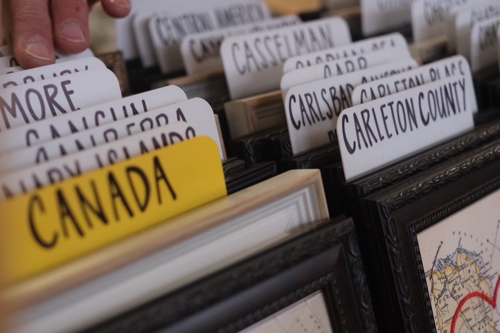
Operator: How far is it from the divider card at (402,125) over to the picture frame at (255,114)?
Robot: ~9.6 centimetres.
